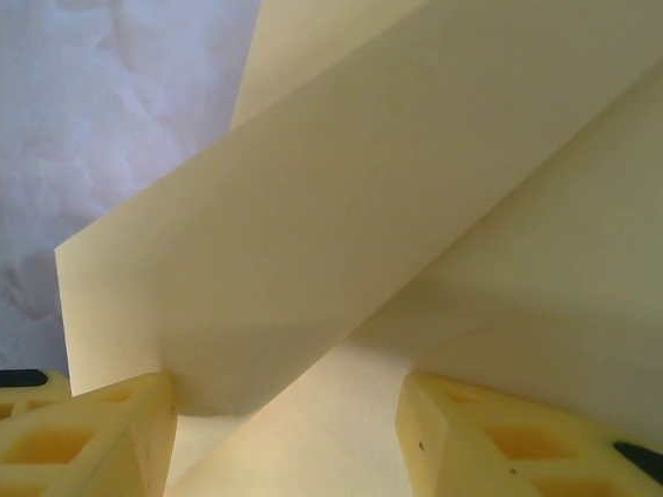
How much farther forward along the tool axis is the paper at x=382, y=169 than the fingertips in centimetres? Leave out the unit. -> 0.6
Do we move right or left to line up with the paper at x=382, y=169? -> right
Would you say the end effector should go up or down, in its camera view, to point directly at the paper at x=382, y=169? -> up
